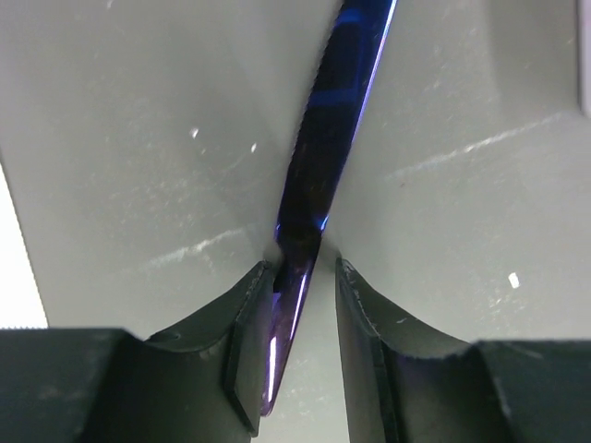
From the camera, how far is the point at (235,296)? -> About 103mm
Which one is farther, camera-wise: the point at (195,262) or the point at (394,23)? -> The point at (195,262)
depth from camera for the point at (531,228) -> About 143mm
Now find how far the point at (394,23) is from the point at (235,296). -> About 97mm
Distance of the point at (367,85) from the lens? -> About 119mm
